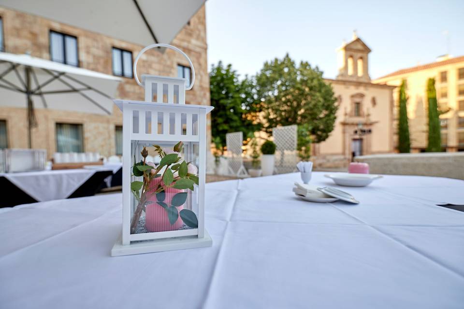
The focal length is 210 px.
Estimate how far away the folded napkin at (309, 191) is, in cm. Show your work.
Endpoints: (292, 190), (330, 197)
Real size ≈ 13.9 cm
Size in the image = √((330 − 292)² + (197 − 190)²) = 39 px
Depth = focal length × real size / size in the image = 210 × 13.9 / 39 = 74.8 cm
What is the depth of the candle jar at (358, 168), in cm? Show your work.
Endpoints: (348, 167), (369, 168)
Real size ≈ 12.5 cm
Size in the image = √((369 − 348)² + (168 − 167)²) = 21 px
Depth = focal length × real size / size in the image = 210 × 12.5 / 21 = 125.0 cm
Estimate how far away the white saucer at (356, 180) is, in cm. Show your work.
Endpoints: (324, 174), (381, 177)
Real size ≈ 27.5 cm
Size in the image = √((381 − 324)² + (177 − 174)²) = 57 px
Depth = focal length × real size / size in the image = 210 × 27.5 / 57 = 101.3 cm
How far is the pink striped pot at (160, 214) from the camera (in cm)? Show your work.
Endpoints: (167, 188), (167, 231)
Real size ≈ 8.3 cm
Size in the image = 231 − 188 = 43 px
Depth = focal length × real size / size in the image = 210 × 8.3 / 43 = 40.5 cm
